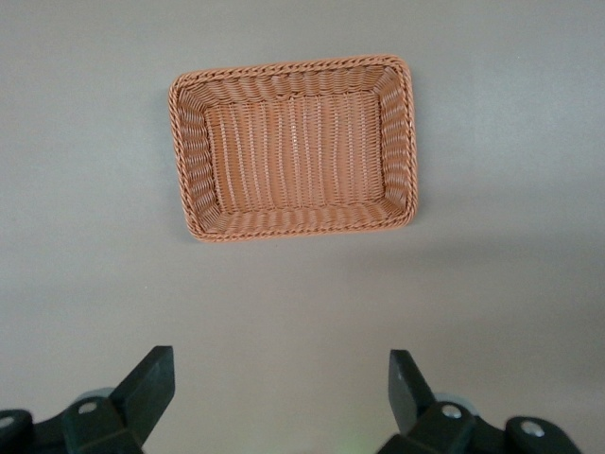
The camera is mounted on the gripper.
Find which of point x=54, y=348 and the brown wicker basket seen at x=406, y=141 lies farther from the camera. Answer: point x=54, y=348
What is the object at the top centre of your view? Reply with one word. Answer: Basket
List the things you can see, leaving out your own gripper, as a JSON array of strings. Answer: ["woven basket", "grey surface"]
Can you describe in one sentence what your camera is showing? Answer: An empty brown woven basket sits on a plain grey surface, with the two black fingers of my gripper visible at the bottom corners.
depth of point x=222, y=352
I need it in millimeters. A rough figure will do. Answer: 647 millimetres
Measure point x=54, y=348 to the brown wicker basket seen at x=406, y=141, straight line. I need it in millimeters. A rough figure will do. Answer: 694 millimetres
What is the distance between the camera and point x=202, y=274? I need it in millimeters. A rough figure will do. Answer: 623 millimetres
